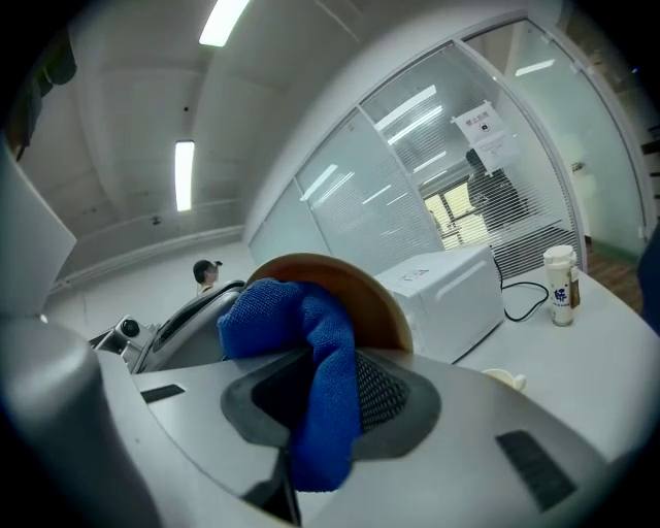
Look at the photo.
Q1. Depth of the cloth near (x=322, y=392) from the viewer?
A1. 0.079 m

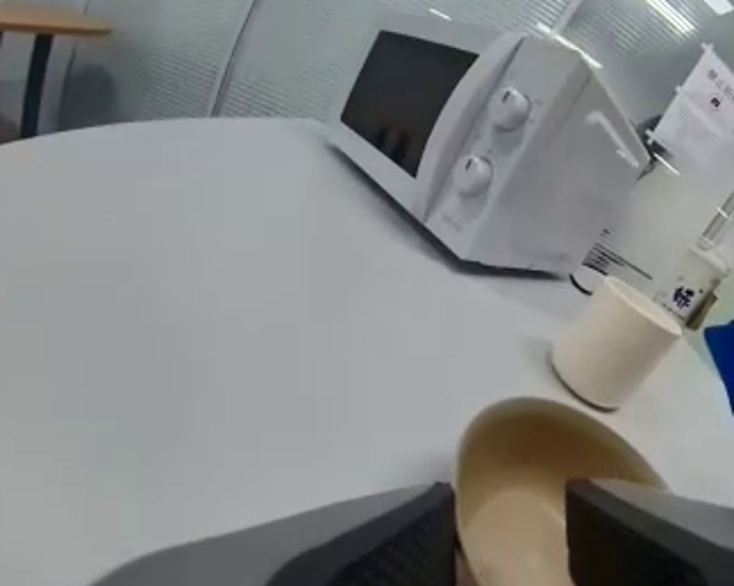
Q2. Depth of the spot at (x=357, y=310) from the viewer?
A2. 0.253 m

